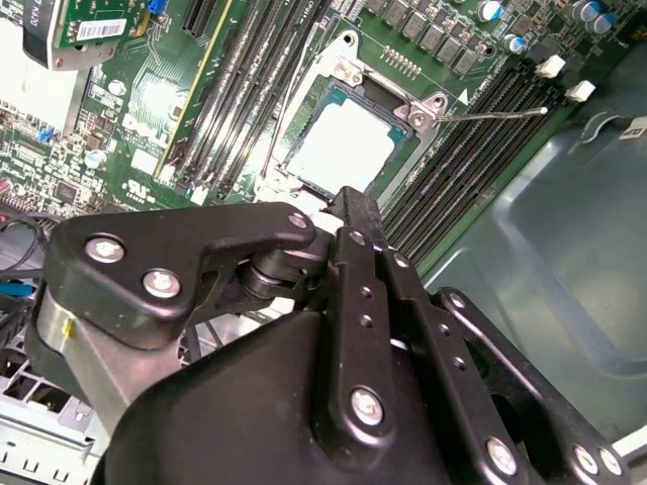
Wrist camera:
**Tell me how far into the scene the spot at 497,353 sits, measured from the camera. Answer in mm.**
108 millimetres

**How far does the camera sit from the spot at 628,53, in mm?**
195 millimetres

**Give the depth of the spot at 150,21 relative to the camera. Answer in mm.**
197 millimetres

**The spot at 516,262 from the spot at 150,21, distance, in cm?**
21.9 centimetres

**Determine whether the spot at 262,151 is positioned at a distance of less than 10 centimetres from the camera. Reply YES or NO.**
NO

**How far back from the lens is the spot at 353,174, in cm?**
22.4 centimetres

